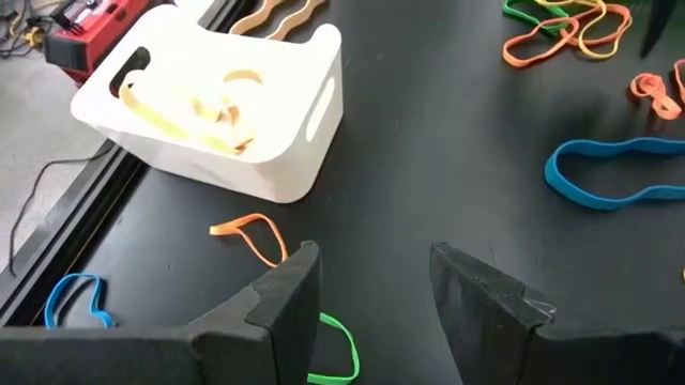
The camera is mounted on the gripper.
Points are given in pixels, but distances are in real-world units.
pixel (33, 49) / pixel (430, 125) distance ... 2489 millimeters
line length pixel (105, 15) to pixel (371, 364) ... 1595 millimeters
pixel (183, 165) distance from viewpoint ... 291 millimeters
